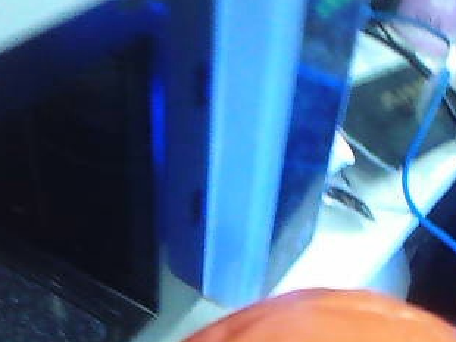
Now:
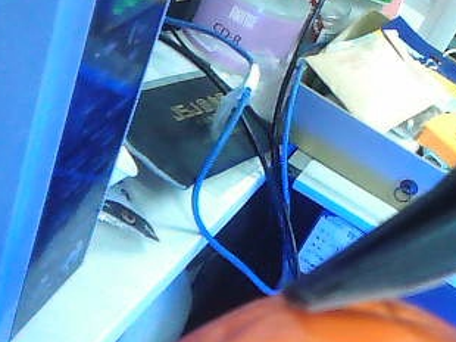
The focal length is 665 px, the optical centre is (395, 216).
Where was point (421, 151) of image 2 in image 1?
out of view
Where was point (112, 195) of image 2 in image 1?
[334, 181]
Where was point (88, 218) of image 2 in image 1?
[314, 202]
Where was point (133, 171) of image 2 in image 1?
[350, 159]
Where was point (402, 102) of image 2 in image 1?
out of view
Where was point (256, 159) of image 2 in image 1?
out of view
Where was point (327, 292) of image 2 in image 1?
moved
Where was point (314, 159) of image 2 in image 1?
out of view
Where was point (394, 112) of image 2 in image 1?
out of view
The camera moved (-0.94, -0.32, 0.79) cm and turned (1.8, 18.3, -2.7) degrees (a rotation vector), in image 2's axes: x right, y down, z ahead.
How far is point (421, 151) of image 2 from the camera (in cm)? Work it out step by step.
In image 1: out of view, so can't triangulate
Depth ≈ 70.4 cm
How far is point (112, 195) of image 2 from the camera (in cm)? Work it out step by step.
In image 1: (334, 181)
Lens distortion: small
Corrected for the turn = (334, 181) rotated by (-1.8, -18.3, 2.7) degrees = (107, 192)
Parallax in x = 107 - 112 = -5 px, too small to triangulate
Depth ≈ 48.6 cm
